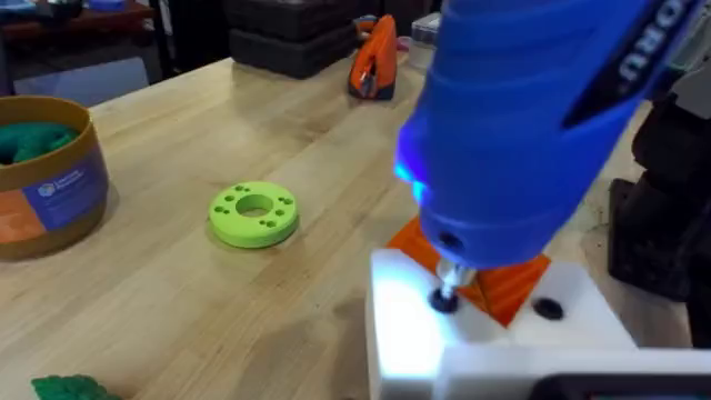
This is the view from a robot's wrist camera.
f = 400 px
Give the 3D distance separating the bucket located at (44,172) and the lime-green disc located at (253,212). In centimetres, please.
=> I get 18.1 cm.
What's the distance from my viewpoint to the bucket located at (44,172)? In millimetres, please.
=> 322 mm from the camera.
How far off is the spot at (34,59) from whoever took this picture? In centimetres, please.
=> I'd say 138.0 cm.
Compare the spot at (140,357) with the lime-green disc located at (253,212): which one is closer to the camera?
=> The spot at (140,357), I think.
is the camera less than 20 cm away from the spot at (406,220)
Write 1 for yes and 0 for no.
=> 0
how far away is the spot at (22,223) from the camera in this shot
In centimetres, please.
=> Roughly 33.3 cm.
